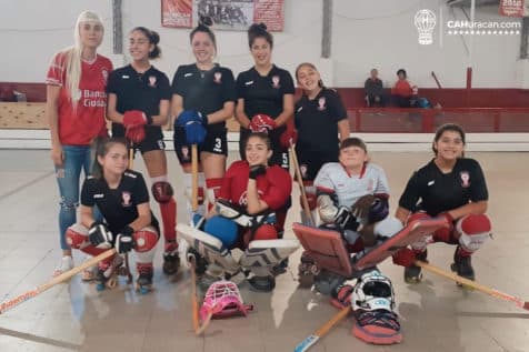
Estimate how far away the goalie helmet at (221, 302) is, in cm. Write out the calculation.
Endpoints: (200, 307), (248, 307)
Actual span ≈ 22.8 cm
Span in the image = 248 - 200 = 48 px
Focal length ≈ 550 px
Distance from the camera = focal length * actual span / span in the image = 550 * 22.8 / 48 = 261.2 cm
